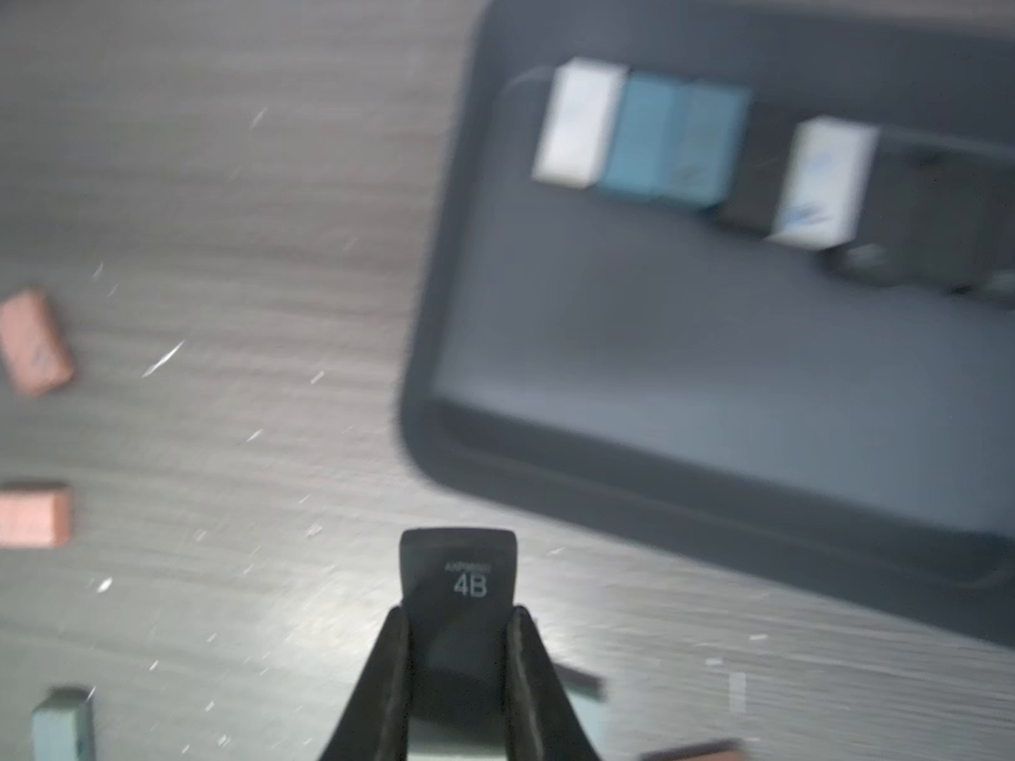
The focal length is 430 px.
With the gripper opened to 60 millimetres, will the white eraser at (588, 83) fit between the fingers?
yes
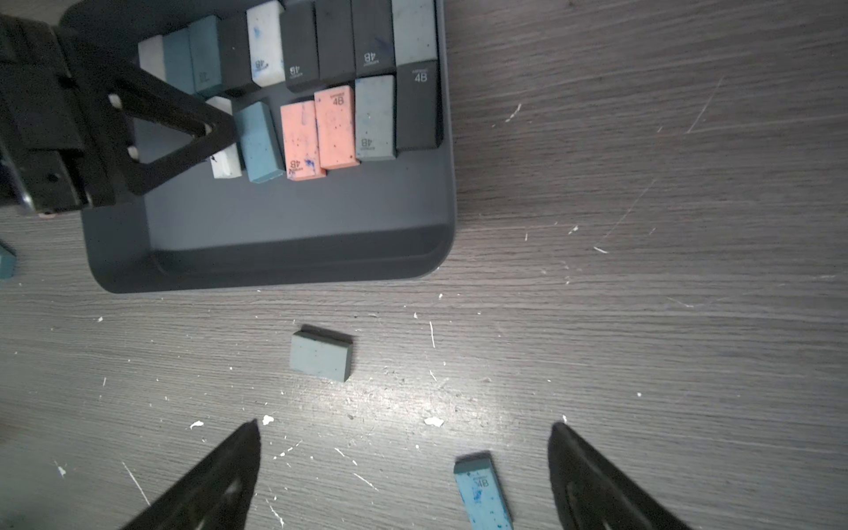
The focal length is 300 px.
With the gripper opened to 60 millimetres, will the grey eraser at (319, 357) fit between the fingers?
yes
